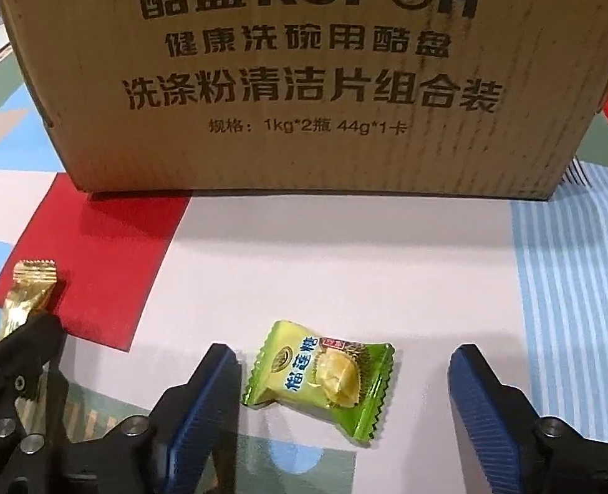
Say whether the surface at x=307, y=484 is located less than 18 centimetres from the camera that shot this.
Yes.
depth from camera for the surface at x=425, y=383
~11.6 centimetres.
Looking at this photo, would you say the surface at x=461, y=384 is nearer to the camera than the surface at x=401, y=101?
Yes.
